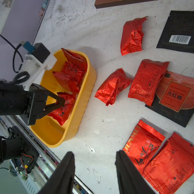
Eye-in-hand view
[request] the crinkled red tea bag at (65, 107) less than 120 millimetres from the end effector fingertips
[reply] no
[request] 80 millimetres forward along the gripper axis — would that still leave it short of the yellow storage box at (49, 134)?
[reply] yes
[request] To center the gripper on the yellow storage box at (49, 134), go left or right?
[reply] left
